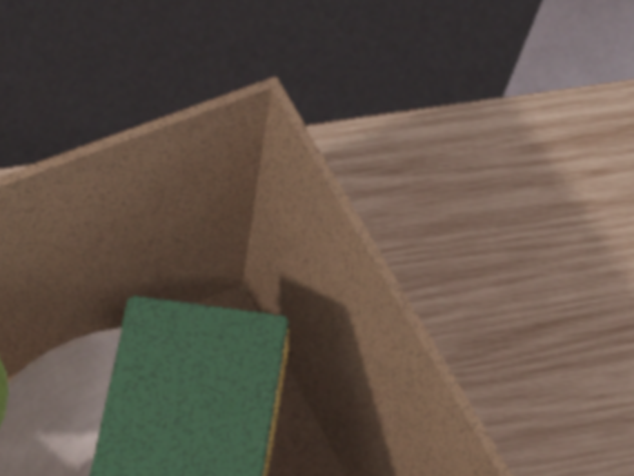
How far off is the sponge located at (185, 437) from whoever took this picture? Answer in cm. Answer in a sentence.
The camera is 48.6 cm from the sponge located at (185, 437).
How far apart, point to point, are point (201, 194) and the sponge located at (185, 437)? Answer in cm. Tell me briefly.
About 14.0 cm apart.
Which one is more distant from the lens: point (201, 194) or point (41, 145)? Answer in a sentence.
Point (41, 145) lies farther out.
Using depth, how far is point (41, 145) from point (265, 190)? Answer in cm. Tell me briefly.
Approximately 48.2 cm.
If I'm looking through this camera, how far away is point (328, 241)? Answer in cm. Tell me briefly.
Maybe 55.0 cm.
In this picture, how far from the camera is point (76, 448)? Answer in cm. Answer in a sentence.
It's roughly 57.9 cm from the lens.
